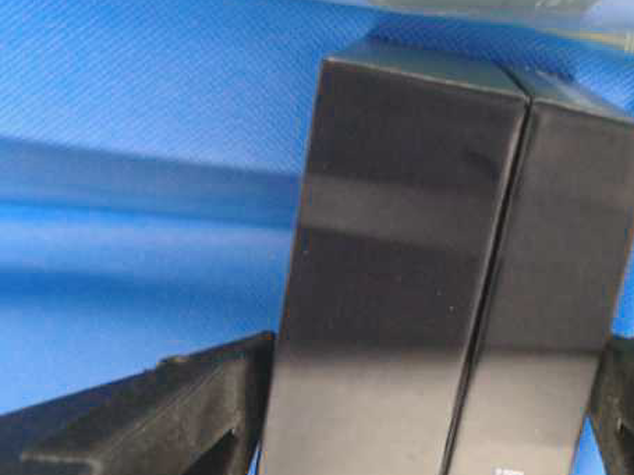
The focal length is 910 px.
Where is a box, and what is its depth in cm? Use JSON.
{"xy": [446, 240], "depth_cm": 13.7}
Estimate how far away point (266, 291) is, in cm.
23.8
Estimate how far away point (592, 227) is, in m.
0.137
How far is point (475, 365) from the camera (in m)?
0.144
